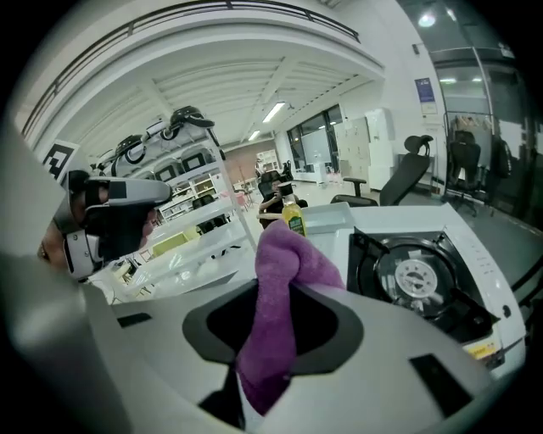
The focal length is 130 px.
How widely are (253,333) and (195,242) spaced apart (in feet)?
5.972

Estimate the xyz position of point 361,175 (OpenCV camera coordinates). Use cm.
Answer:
(199.9, -97.9, 255.0)

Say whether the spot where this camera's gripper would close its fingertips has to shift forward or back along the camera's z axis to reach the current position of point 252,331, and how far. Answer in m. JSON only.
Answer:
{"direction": "back", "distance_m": 0.027}

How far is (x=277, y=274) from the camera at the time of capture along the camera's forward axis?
0.308 feet

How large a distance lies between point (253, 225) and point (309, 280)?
290.6 cm

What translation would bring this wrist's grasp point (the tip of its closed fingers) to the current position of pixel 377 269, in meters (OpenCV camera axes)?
(0.162, 0.026, 0.050)

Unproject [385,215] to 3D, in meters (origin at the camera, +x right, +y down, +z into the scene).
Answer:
(0.394, -0.009, 0.374)

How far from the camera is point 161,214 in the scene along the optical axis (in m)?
5.096

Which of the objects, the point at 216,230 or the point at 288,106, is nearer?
the point at 216,230

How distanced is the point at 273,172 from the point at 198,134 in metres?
1.304

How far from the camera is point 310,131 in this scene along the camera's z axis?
4.269 m

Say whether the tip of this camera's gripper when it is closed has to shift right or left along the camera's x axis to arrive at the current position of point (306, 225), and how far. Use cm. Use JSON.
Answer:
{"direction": "right", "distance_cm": 12.8}

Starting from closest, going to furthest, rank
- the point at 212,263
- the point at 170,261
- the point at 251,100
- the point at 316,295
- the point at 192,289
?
the point at 316,295
the point at 170,261
the point at 192,289
the point at 212,263
the point at 251,100

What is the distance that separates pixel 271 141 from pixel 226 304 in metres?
6.328

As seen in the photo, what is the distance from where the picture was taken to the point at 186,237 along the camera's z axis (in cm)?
176.2

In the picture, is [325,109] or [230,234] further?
[325,109]

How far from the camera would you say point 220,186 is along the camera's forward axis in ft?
18.100

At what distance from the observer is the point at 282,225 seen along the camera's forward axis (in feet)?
0.391

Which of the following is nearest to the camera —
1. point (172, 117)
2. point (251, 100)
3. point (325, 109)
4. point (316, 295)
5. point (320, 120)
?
point (316, 295)

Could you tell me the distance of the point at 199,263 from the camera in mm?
2060

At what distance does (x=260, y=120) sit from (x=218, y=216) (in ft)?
12.158

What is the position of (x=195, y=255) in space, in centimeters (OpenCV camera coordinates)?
(-87.5, 41.1, 125.3)

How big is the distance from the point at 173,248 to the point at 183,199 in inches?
189.78

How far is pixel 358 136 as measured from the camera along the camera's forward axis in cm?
222.2

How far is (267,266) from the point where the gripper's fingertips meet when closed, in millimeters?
18

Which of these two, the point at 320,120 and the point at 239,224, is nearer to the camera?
the point at 239,224

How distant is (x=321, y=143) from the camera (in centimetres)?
401.1
